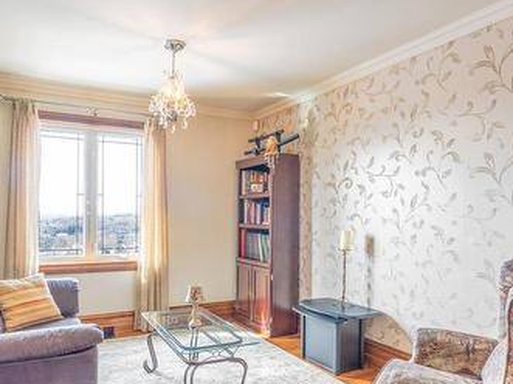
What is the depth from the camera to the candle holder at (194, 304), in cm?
251.4
